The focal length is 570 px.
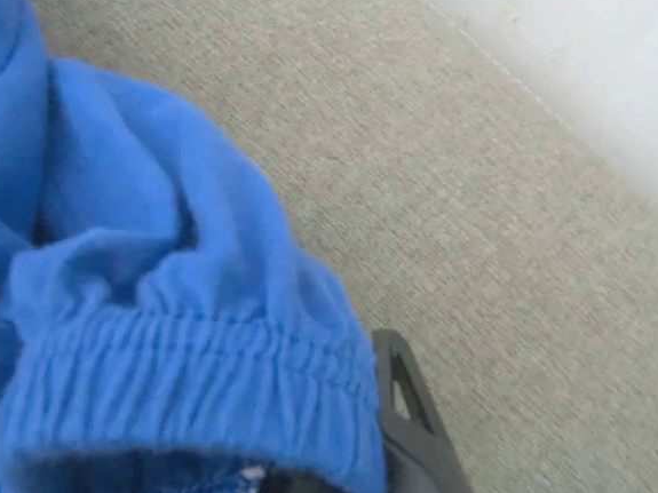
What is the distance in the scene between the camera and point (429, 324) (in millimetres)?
197

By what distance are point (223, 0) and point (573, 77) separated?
187mm

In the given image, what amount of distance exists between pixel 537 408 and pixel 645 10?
0.618ft

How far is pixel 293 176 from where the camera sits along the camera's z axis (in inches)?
8.32

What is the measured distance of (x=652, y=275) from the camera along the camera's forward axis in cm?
22.9

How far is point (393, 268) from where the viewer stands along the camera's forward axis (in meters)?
0.204

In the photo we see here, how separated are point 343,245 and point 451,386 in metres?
0.062

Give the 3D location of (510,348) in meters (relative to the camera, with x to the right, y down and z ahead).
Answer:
(0.066, 0.037, 0.200)

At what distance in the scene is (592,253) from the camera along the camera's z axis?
227mm

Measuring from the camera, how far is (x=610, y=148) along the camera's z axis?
1.032ft

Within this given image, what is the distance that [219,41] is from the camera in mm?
232

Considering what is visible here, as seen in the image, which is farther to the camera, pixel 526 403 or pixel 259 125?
pixel 259 125

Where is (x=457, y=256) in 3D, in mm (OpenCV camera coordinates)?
(48, 4, 211)

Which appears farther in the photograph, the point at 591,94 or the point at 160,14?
the point at 591,94

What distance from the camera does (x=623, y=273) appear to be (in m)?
0.225

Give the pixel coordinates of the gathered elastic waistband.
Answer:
(209,378)

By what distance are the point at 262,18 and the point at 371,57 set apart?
48mm
